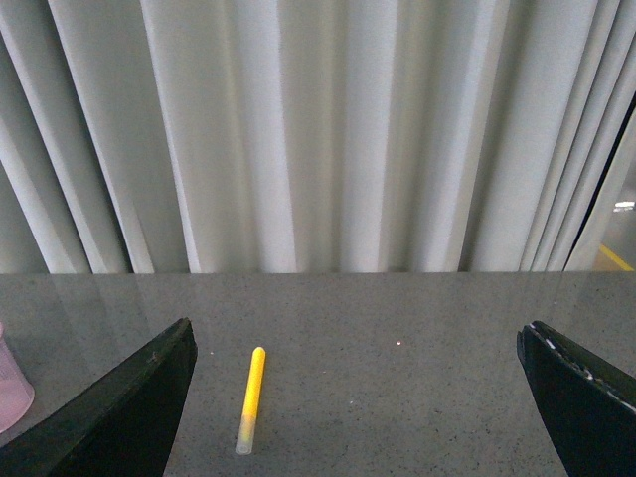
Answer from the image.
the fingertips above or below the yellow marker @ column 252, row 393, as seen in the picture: Above.
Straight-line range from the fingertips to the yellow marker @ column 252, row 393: 378 millimeters.
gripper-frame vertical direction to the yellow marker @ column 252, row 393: Down.
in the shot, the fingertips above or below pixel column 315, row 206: Below.
